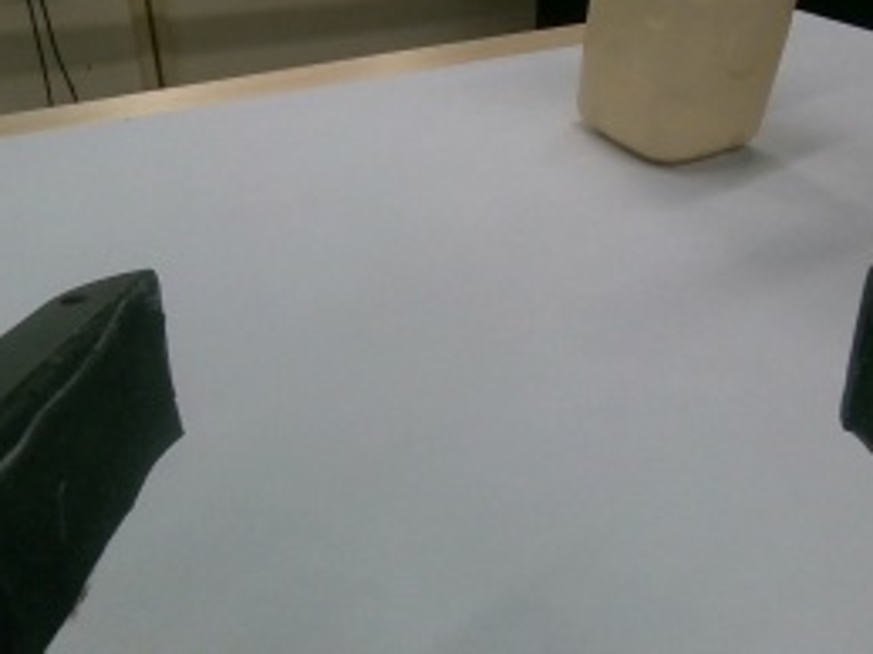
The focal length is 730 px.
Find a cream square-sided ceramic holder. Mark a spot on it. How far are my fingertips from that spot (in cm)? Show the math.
Where the fingertips would meet: at (498, 299), depth ≈ 11.4 cm
Cream square-sided ceramic holder: at (689, 38), depth ≈ 34.0 cm
Forward = object depth − fingertip depth = 34.0 − 11.4 = 22.6 cm
Right of the fingertips ≈ 10.8 cm
Down from the fingertips ≈ -10.6 cm
Distance = √(forward² + right² + down²) = √(22.6² + 10.8² + (-10.6)²) = 27.2 cm
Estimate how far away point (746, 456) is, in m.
0.215
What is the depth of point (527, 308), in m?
0.272
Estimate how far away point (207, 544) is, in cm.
18.4
